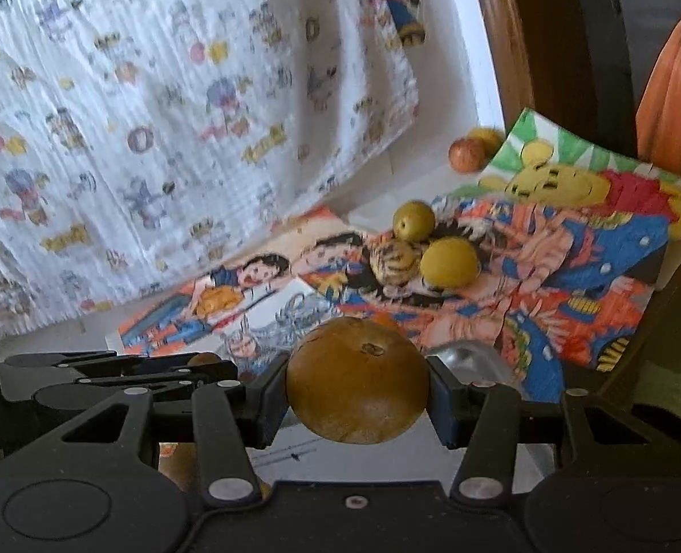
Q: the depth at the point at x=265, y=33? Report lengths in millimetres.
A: 506 mm
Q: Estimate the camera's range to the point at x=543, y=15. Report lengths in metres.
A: 0.586 m
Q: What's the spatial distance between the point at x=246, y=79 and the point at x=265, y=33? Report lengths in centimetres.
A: 7.0 cm
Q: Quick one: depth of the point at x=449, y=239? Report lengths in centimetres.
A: 44.2 cm
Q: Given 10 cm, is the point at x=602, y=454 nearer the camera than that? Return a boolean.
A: true
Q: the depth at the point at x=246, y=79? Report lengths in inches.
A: 20.5 in
